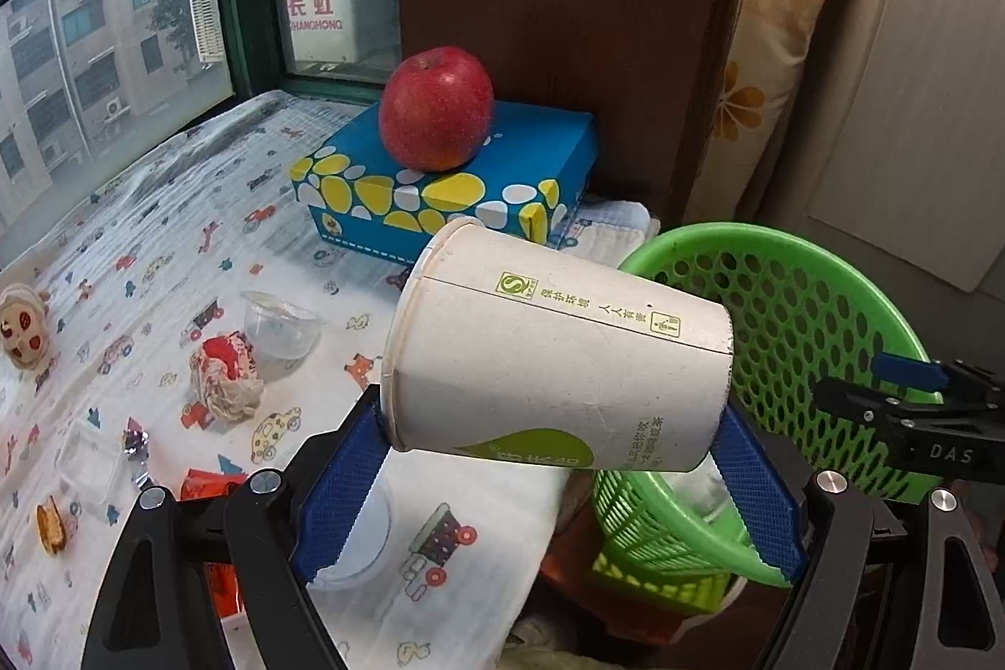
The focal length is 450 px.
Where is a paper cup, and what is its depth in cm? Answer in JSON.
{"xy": [520, 350], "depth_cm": 10.3}
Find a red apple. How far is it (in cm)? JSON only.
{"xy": [436, 103], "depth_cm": 26.4}
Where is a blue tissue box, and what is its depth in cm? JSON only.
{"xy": [524, 180], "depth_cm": 29.7}
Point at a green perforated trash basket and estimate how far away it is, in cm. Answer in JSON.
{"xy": [808, 317], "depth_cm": 34.3}
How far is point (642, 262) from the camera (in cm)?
29.2
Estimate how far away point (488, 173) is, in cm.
30.6
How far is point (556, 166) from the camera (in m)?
0.31
